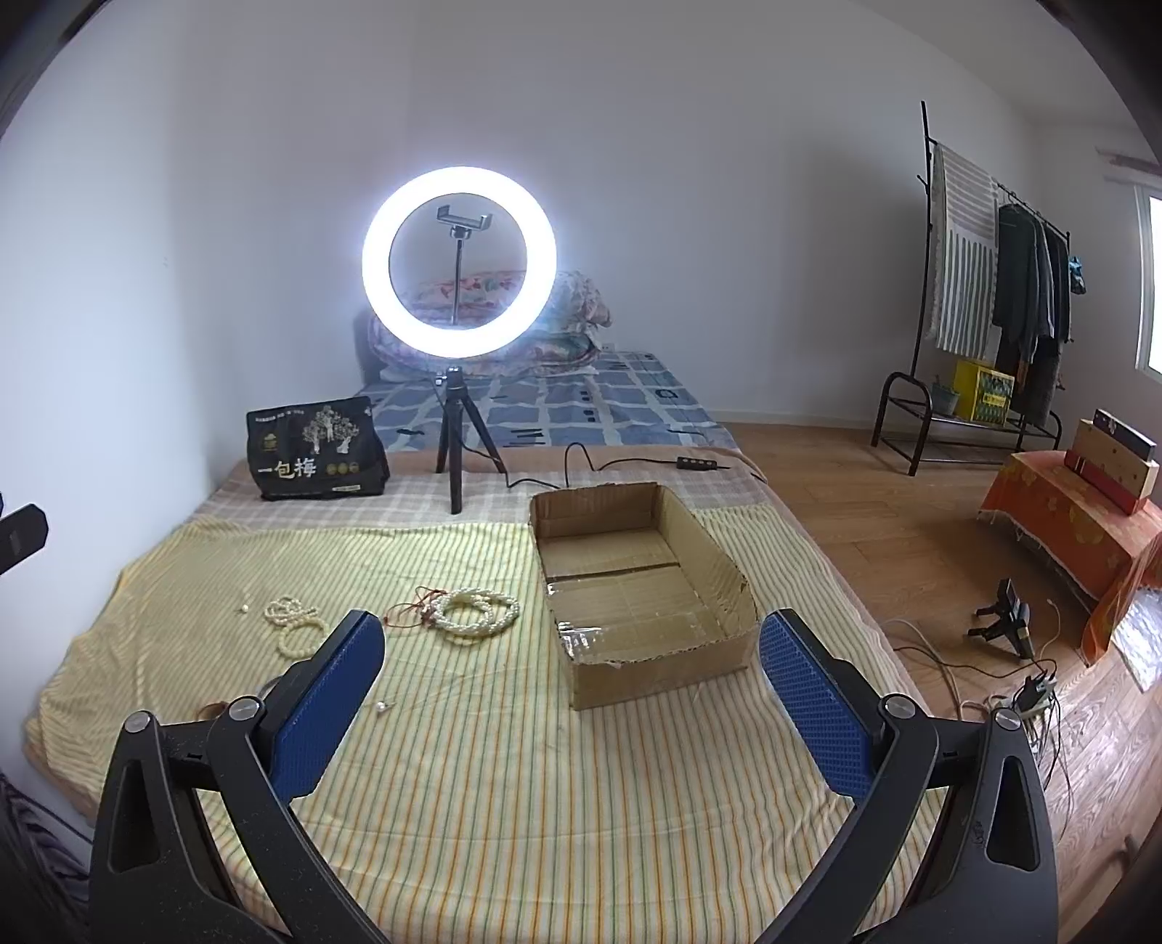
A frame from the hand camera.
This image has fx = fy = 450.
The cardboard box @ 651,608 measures 19 cm across.
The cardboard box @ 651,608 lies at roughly 43 cm from the camera.
